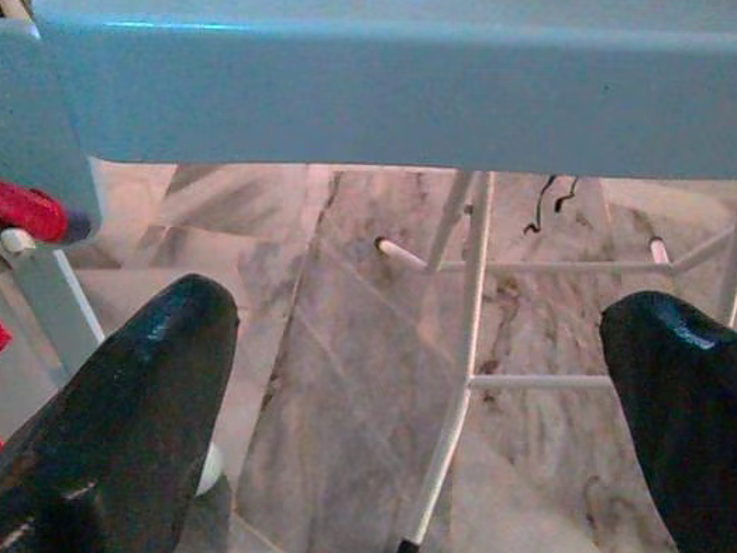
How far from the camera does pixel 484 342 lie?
101.4cm

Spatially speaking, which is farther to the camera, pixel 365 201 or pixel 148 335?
pixel 365 201

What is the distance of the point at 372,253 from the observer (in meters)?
1.171

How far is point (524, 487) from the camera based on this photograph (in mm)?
844

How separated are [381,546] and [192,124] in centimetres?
75.9

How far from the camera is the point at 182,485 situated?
77 mm

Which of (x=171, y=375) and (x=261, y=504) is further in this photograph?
(x=261, y=504)

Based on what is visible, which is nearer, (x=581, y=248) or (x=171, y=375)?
(x=171, y=375)

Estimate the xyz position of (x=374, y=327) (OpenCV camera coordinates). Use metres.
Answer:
(0.010, 0.094, 1.042)

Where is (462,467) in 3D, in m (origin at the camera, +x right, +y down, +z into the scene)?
(0.143, 0.290, 0.864)

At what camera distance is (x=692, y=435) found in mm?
74

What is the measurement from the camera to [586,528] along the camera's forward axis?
2.638ft

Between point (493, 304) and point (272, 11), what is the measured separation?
973mm

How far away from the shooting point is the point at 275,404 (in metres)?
0.940

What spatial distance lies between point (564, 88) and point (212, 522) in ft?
2.685

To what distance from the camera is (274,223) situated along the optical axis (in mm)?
1235

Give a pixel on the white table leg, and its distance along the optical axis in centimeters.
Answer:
[462,398], 79.0 centimeters

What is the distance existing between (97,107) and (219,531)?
2.540ft
